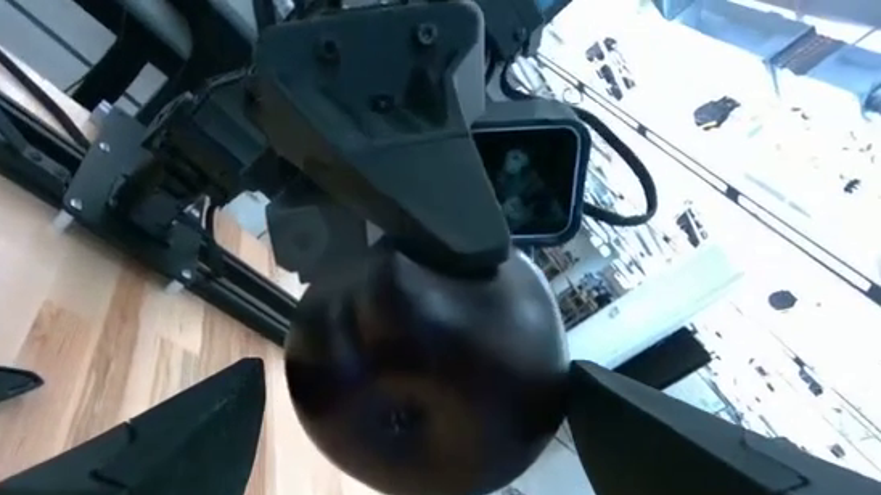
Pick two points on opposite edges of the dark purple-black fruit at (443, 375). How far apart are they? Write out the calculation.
Actual size ≈ 5.3 cm
Edges: (287, 378), (566, 374)
Apparent size = √((566 − 287)² + (378 − 374)²) = 279 px
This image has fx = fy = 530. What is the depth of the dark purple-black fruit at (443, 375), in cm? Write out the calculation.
Distance = focal length × actual size ÷ apparent size = 530 × 5.3 ÷ 279 = 10.1 cm
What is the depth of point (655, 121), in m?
4.58
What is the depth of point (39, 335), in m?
0.34
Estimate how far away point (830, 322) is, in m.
4.10
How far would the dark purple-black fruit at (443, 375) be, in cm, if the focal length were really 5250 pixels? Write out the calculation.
Distance = focal length × actual size ÷ apparent size = 5250 × 5.3 ÷ 279 = 99.7 cm
